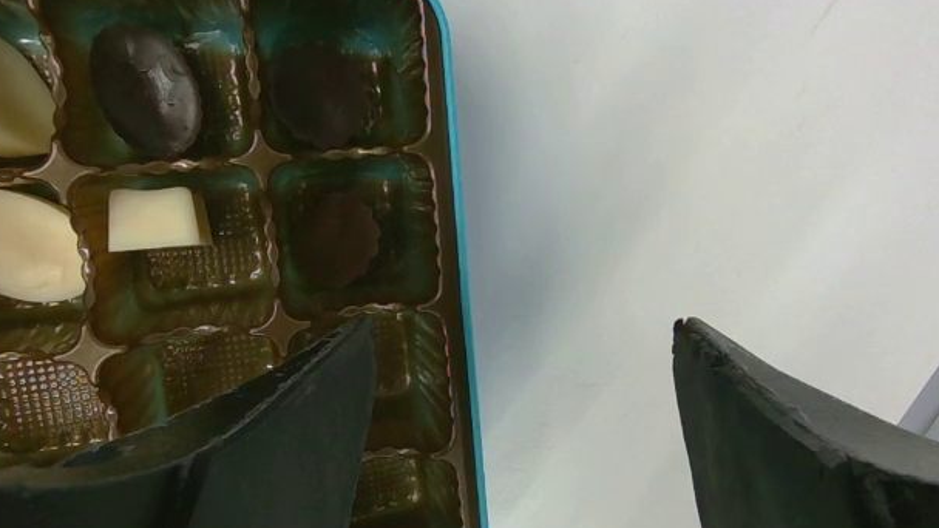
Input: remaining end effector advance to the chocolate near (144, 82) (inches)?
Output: 2.3in.
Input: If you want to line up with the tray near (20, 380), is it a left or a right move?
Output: Left.
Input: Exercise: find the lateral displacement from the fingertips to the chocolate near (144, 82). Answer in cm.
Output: 9.6cm left.
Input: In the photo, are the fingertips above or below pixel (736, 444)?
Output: Above.
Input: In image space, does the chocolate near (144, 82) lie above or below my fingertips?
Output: Above.
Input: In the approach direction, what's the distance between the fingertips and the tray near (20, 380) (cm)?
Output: 0.6cm.
